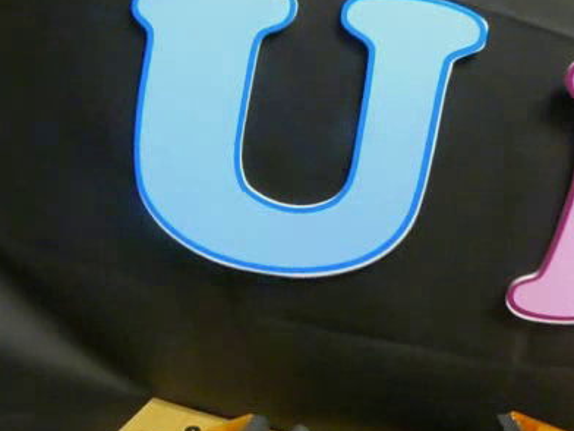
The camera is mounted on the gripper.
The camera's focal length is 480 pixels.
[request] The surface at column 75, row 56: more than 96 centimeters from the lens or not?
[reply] No
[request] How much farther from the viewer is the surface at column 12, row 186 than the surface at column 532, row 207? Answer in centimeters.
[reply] 17.0
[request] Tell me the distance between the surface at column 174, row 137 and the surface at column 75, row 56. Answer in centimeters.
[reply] 17.7
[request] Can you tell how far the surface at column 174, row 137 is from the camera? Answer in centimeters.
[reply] 46.2
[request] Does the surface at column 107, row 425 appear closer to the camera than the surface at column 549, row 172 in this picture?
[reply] No
